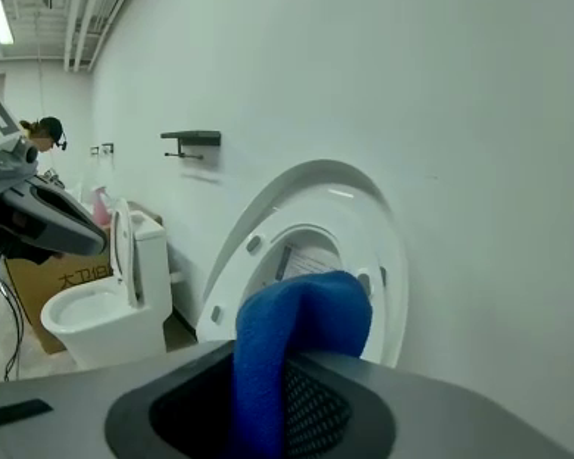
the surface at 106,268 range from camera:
95.0 cm
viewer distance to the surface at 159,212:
114.3 cm
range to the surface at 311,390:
7.0 cm
